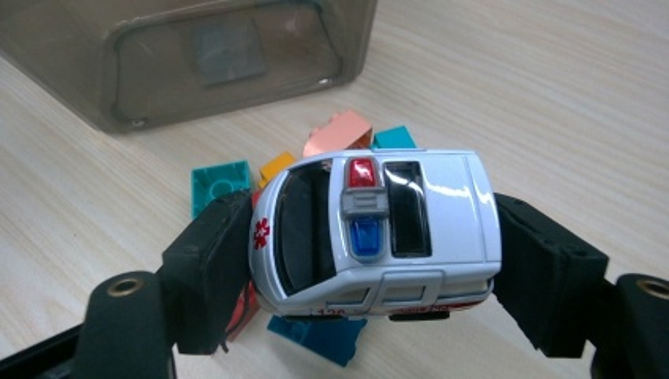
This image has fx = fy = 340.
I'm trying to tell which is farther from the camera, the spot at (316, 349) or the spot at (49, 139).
Comparing how far the spot at (316, 349) and the spot at (49, 139) are from the camera, the farther is the spot at (49, 139).
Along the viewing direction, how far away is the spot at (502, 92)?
The spot at (502, 92) has a depth from the camera of 0.251m.
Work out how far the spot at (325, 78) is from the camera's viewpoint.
Looking through the camera, the spot at (325, 78) is about 0.241m away.
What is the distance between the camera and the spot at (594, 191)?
The distance between the lens and the spot at (594, 191) is 0.213m.
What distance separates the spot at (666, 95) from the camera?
From the look of it, the spot at (666, 95) is 0.250m from the camera.
